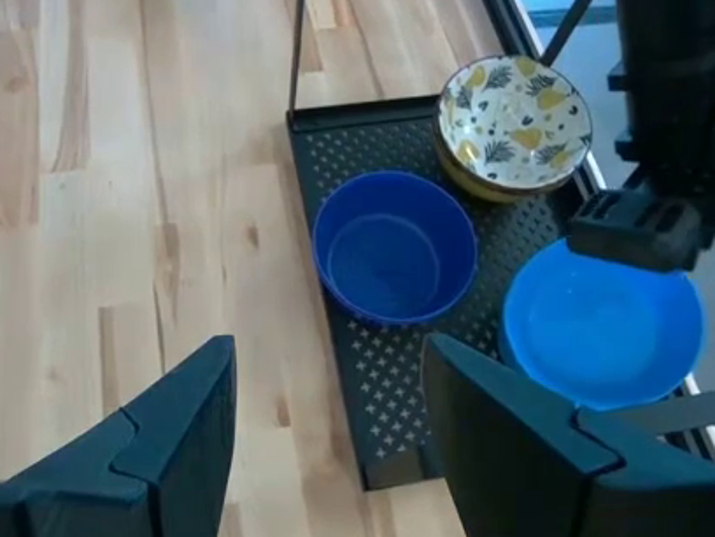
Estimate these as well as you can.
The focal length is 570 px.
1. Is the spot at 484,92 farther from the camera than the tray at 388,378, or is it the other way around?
the spot at 484,92
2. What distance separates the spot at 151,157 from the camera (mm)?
479 millimetres
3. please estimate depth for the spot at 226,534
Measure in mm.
371 millimetres
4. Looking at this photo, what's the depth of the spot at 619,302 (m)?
0.456 metres
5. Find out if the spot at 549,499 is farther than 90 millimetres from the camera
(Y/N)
N
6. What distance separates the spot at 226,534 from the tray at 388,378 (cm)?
15.7 centimetres
